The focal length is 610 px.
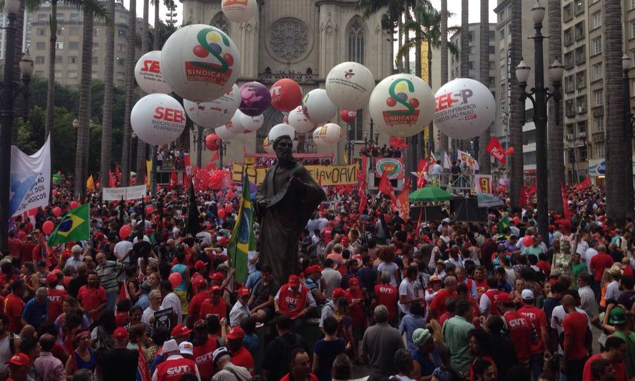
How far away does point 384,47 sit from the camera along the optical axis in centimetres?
6431

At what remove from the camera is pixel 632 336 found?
6.35 meters

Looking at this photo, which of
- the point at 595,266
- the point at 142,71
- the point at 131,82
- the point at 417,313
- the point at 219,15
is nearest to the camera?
the point at 417,313

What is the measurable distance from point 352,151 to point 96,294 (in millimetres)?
53198

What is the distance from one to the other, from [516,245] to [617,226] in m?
5.69

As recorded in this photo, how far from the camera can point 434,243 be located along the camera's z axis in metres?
13.9

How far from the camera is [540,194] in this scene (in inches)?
532

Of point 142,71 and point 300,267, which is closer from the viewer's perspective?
point 300,267

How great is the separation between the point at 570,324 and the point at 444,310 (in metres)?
1.61

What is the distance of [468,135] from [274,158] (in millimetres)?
38265

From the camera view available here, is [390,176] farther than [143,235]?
Yes

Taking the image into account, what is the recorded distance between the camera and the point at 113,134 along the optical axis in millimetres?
63688

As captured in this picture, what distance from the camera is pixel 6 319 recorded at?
690cm

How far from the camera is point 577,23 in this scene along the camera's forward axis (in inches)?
2029

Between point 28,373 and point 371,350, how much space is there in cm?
336

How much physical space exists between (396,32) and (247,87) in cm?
2375

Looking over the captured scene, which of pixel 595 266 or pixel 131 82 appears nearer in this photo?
pixel 595 266

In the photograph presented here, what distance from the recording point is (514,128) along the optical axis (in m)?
24.9

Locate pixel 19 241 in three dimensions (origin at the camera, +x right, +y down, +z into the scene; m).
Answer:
(-6.34, 1.09, 13.02)

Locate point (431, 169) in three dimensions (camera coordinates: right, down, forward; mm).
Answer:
(4724, -858, 25312)

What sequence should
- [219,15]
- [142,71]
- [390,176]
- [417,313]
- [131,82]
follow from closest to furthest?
1. [417,313]
2. [142,71]
3. [390,176]
4. [131,82]
5. [219,15]

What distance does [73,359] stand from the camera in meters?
6.20

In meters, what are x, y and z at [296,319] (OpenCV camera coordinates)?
(-0.28, 1.69, 8.05)
